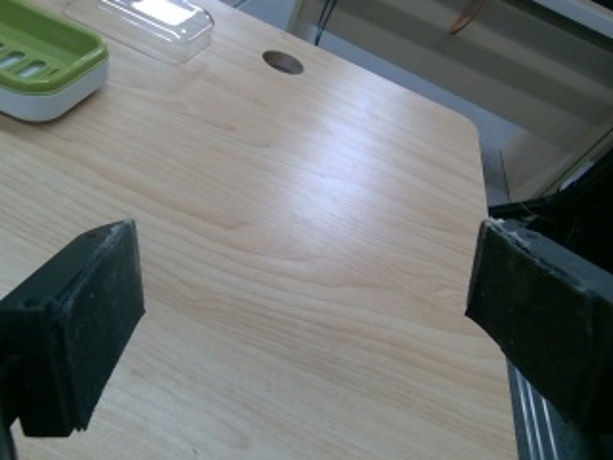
Operator: Which sits closer to the camera, point (600, 39) or the lid located at (140, 23), in this frame?
Robot: The lid located at (140, 23).
Operator: Which sits closer to the camera, point (205, 290) or point (514, 71), in this frame?
Robot: Point (205, 290).
Operator: Which sits closer to the camera, point (269, 290) or point (518, 18), in this frame?
Robot: Point (269, 290).
Operator: Which sits closer to the camera, point (68, 71) or point (589, 211), in this frame?
Robot: Point (68, 71).
